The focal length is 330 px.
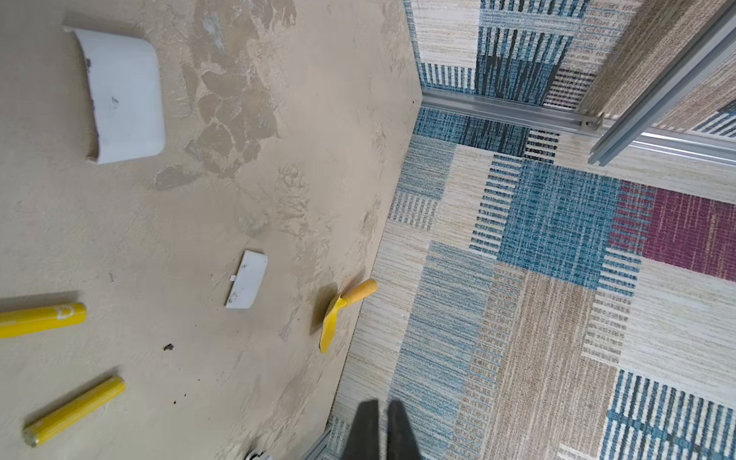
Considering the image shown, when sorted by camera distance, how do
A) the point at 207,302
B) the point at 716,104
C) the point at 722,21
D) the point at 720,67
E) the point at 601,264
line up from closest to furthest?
the point at 207,302, the point at 722,21, the point at 720,67, the point at 716,104, the point at 601,264

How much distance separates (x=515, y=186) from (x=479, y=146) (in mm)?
114

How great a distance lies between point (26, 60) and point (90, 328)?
0.13 m

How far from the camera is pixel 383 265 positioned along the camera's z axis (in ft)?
2.48

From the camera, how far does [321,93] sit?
344 mm

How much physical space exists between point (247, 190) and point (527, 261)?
0.59m

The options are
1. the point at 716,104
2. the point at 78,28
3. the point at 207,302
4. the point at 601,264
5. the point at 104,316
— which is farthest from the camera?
the point at 601,264

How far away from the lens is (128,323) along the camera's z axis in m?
0.21

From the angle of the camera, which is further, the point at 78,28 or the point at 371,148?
the point at 371,148

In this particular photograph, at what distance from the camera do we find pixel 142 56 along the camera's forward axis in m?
0.16

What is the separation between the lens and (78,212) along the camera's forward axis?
167 millimetres

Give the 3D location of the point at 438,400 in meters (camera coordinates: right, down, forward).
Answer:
(0.148, 0.331, 0.683)

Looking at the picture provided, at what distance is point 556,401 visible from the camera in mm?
620

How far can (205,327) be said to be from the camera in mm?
274

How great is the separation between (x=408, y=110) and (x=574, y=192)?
14.77 inches

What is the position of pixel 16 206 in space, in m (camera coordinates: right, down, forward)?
(-0.148, -0.009, 0.145)

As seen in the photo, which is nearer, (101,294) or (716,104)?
(101,294)

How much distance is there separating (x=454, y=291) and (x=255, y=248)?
502mm

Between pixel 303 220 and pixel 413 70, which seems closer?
pixel 303 220

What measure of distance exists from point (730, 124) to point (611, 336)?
0.39 metres

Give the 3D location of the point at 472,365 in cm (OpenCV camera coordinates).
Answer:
(21.5, 26.1, 67.3)

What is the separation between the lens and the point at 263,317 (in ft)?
1.15

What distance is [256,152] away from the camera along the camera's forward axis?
10.84 inches
